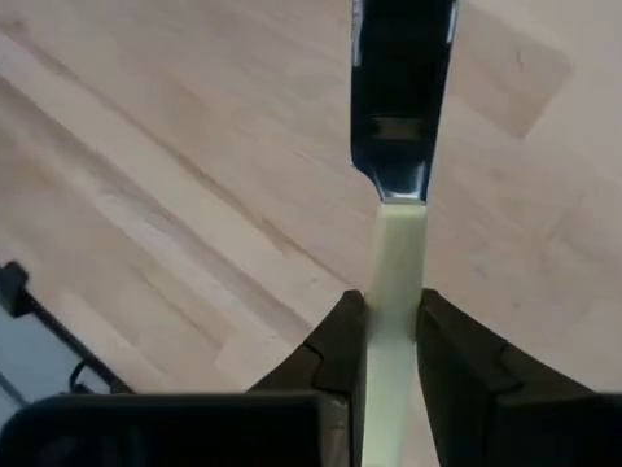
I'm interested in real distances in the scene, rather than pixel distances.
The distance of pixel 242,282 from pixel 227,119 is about twelve centimetres.
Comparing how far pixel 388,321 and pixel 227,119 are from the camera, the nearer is pixel 388,321.
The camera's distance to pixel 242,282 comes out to thirty-four centimetres.
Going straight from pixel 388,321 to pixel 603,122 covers twenty centimetres.
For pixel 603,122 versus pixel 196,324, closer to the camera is pixel 603,122.
